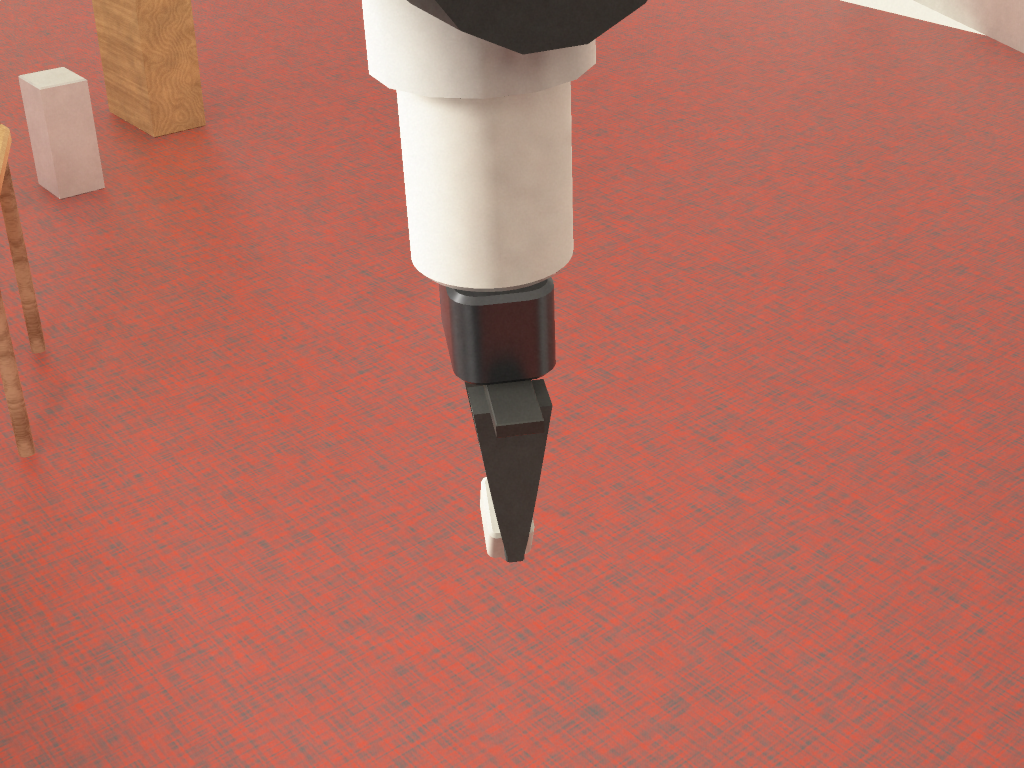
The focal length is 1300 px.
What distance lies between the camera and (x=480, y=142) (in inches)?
17.44

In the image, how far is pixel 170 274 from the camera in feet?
9.392

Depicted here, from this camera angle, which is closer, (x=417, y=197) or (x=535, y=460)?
(x=417, y=197)

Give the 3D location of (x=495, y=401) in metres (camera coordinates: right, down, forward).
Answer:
(-0.006, 0.006, 0.483)

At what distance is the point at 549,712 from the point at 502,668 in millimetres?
104

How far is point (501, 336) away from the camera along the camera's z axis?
18.91 inches

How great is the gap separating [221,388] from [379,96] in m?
1.748

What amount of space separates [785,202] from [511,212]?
9.451ft

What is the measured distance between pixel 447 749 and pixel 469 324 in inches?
50.39

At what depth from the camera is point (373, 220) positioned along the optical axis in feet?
10.252

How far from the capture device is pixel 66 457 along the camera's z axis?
2.235 meters

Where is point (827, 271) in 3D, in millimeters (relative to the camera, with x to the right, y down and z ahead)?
(700, -250, 2887)

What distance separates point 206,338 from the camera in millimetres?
2608

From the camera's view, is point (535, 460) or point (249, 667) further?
point (249, 667)

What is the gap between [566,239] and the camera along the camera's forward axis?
48.2cm

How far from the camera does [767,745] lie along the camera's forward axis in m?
1.667

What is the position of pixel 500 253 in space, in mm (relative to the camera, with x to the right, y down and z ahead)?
(-4, -47, 465)

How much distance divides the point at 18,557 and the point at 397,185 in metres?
1.601

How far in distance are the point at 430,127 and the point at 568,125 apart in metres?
0.051

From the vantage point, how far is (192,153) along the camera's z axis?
3514 millimetres

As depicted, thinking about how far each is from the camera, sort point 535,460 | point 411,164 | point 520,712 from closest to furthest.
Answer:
1. point 411,164
2. point 535,460
3. point 520,712

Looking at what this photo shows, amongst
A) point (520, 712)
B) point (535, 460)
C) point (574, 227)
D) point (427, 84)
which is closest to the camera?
point (427, 84)

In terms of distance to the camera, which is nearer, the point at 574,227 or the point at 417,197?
the point at 417,197
